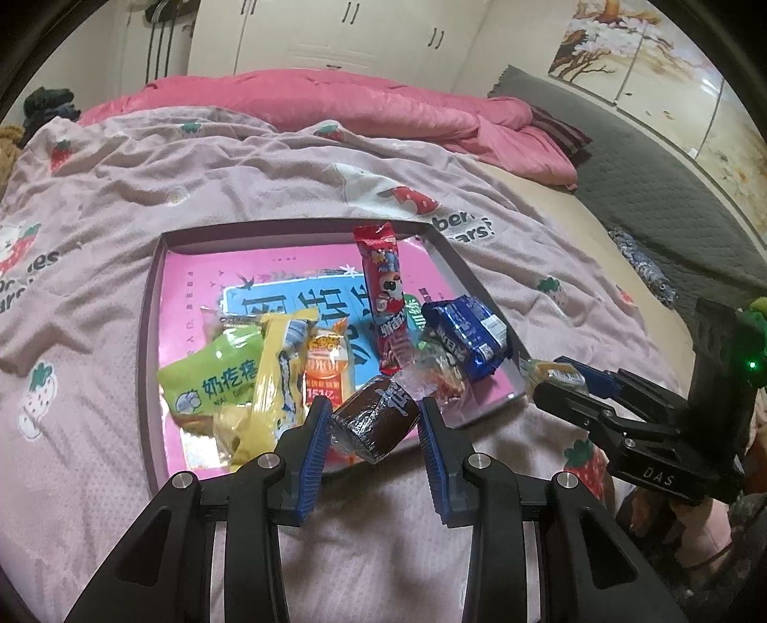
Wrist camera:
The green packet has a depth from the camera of 15.5 centimeters.
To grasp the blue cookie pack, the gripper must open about 6.1 centimeters.
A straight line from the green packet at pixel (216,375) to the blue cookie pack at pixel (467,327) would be 17.1 centimeters long.
